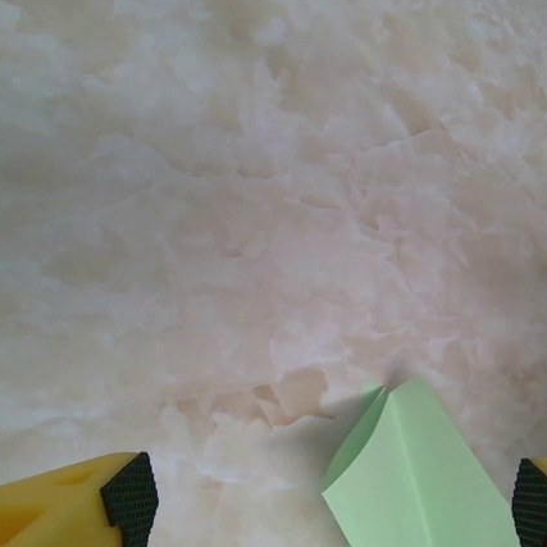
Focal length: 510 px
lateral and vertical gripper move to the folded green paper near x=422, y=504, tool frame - right by 4.5 centimeters / down by 13.6 centimeters
